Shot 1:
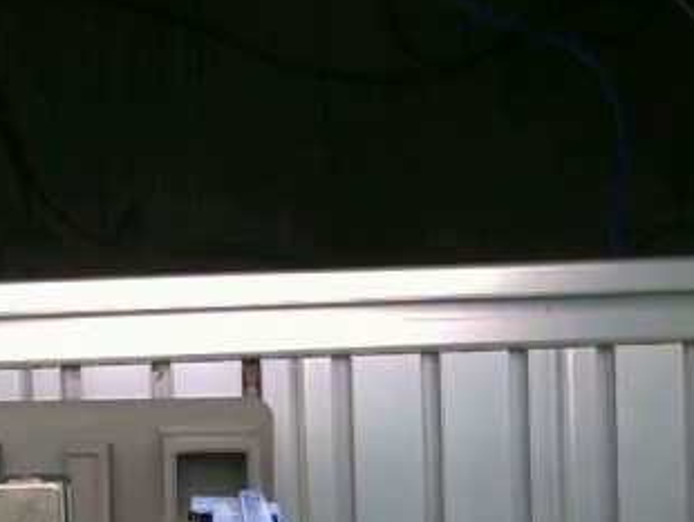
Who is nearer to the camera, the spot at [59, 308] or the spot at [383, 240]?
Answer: spot at [59, 308]
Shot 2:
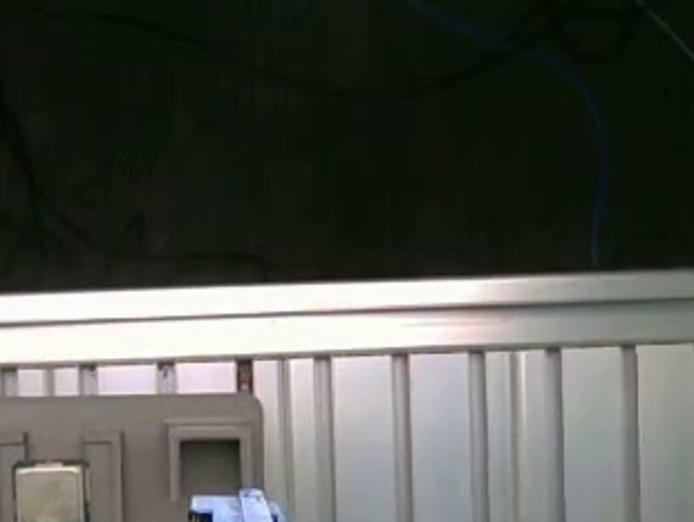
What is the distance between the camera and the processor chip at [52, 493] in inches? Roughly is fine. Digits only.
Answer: 16
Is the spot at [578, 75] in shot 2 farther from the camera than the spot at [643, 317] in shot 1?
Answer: yes
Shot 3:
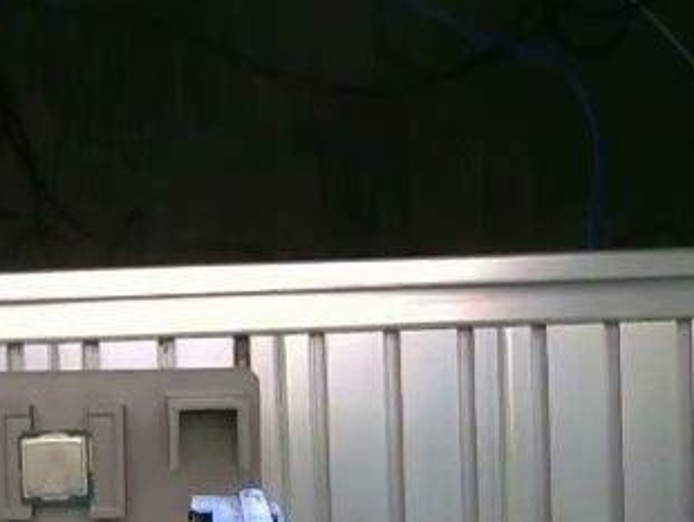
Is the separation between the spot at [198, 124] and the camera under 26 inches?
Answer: no
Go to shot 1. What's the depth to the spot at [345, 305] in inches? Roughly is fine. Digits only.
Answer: 16
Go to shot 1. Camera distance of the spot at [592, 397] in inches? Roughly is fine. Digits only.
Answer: 16
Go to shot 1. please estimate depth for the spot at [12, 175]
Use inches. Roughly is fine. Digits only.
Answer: 47
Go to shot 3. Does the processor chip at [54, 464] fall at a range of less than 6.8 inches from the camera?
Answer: no
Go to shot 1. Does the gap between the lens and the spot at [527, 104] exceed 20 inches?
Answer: yes
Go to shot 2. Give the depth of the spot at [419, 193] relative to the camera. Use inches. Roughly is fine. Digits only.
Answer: 53
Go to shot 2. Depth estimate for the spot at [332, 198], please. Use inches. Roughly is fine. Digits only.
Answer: 52
